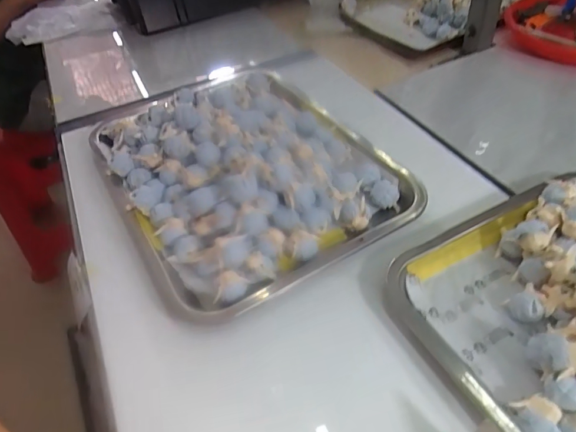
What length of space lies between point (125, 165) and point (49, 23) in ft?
2.88

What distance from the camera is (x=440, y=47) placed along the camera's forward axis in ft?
2.21

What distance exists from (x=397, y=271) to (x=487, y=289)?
0.246ft

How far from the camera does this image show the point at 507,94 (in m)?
0.55

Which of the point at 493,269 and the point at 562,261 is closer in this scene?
the point at 562,261

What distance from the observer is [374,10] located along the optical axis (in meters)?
0.83

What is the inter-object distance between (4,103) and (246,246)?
1.00 metres

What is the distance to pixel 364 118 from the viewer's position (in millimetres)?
528

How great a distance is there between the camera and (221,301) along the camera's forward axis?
0.36 metres

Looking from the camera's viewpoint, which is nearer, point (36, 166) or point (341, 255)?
point (341, 255)

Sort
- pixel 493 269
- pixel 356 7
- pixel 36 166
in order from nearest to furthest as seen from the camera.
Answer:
pixel 493 269 → pixel 356 7 → pixel 36 166

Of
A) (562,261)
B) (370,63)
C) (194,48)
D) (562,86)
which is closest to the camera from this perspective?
(562,261)

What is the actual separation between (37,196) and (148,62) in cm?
67.8

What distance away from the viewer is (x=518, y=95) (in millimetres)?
551

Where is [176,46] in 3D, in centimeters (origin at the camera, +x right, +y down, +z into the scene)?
(-25.5, -39.0, 99.9)

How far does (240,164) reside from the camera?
16.47 inches

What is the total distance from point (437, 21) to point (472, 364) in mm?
623

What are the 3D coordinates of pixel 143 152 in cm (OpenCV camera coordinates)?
(-15.7, -6.8, 47.0)

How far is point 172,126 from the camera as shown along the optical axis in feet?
1.52

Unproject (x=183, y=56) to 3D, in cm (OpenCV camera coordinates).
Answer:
(-25.1, -38.3, 104.4)

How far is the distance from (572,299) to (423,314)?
4.12 inches

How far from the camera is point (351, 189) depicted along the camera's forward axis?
1.411ft

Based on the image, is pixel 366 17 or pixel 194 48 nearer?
pixel 366 17
